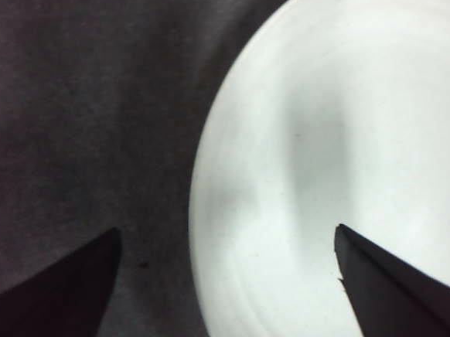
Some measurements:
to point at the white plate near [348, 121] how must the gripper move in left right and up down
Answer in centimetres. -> 5.3 centimetres right / 2.8 centimetres up
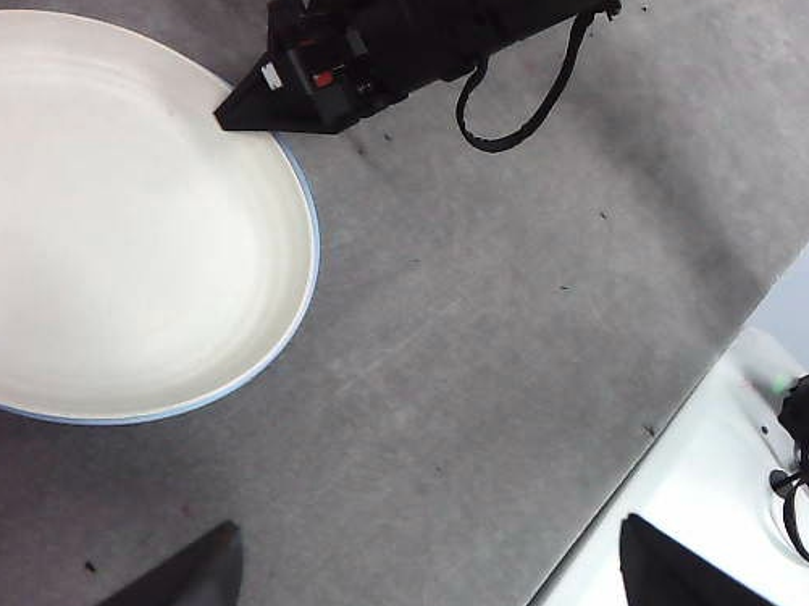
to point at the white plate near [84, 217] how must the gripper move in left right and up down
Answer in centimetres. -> 15.6 centimetres left / 1.7 centimetres up
